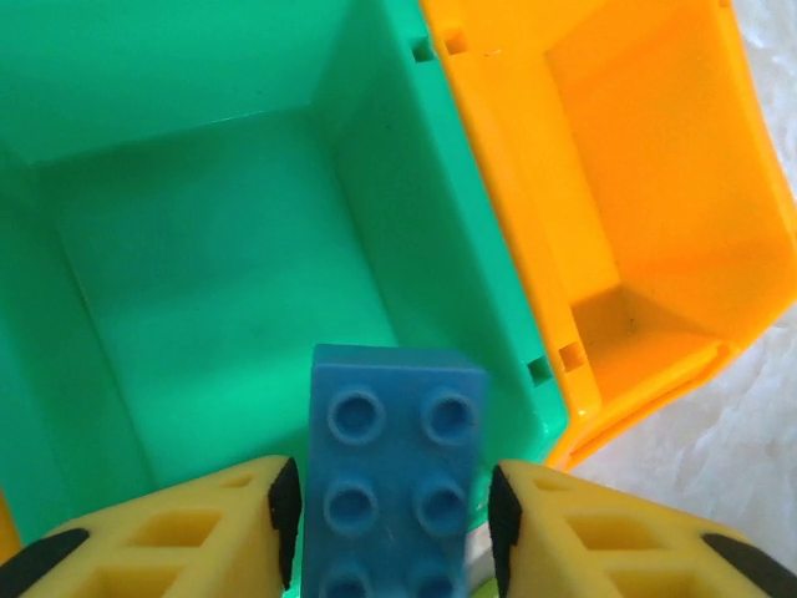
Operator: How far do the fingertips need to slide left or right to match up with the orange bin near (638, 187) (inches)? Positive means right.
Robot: 4.2
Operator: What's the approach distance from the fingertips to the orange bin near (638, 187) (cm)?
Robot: 14.6
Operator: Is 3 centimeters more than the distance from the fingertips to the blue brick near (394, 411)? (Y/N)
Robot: Y
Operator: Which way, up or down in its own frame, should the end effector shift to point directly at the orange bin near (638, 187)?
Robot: up
